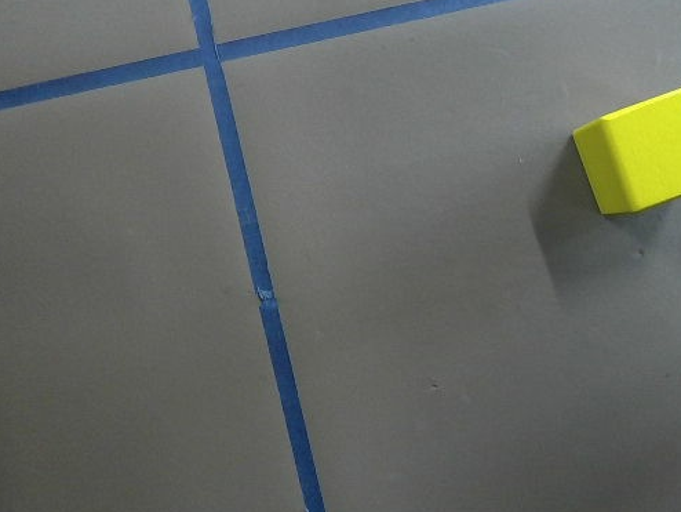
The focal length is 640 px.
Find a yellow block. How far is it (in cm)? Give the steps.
Location: (651, 152)
Endpoints: (630, 105), (665, 202)
Size in the image = √((665 - 630)² + (202 - 105)²) = 103 px
True size ≈ 5.0 cm
Distance = focal length × true size / size in the image = 640 × 5.0 / 103 = 31.1 cm
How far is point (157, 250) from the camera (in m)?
0.340
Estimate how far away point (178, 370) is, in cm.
33.9
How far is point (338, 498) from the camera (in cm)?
34.1
